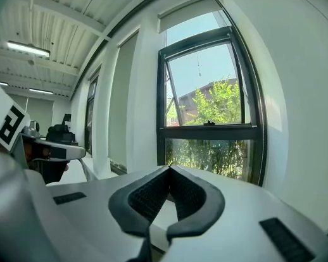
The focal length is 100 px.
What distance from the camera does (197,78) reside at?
77.7 cm

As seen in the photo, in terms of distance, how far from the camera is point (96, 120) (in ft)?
3.80

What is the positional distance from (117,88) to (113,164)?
116.0cm

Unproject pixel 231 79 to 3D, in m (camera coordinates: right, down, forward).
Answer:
(0.558, -0.415, 0.616)

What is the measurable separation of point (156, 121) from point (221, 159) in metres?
0.61

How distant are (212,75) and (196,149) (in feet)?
2.17

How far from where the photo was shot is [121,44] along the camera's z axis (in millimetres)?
1173

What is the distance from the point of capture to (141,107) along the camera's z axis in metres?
0.66

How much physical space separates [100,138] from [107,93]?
0.65 m

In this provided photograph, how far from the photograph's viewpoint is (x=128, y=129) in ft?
2.14

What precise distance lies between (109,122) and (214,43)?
1.51m

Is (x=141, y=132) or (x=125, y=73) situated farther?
(x=125, y=73)

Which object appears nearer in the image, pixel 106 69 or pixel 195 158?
pixel 195 158

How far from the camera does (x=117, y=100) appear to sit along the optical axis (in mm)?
1132

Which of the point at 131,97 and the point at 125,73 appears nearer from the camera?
the point at 131,97

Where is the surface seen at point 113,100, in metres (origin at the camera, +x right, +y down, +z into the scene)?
(-0.706, -0.405, 1.199)

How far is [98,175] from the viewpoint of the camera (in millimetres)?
1188

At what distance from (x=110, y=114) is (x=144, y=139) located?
2.765 feet

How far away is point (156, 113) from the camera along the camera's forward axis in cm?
81.5

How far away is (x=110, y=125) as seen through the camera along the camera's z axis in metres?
1.22

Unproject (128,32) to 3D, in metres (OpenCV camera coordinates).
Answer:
(-0.579, -1.471, 0.967)

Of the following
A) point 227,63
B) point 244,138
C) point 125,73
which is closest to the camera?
point 244,138

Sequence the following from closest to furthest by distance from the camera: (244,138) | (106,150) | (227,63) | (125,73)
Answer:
(244,138), (227,63), (125,73), (106,150)
